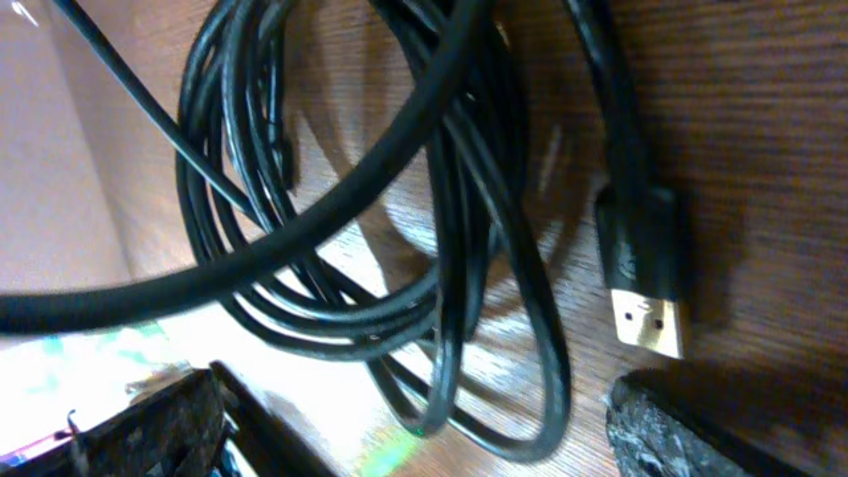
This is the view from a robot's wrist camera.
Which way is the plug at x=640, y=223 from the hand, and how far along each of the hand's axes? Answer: Right 1.5 in / up 1.6 in / back 0.1 in
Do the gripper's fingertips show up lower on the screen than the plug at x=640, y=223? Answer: Yes
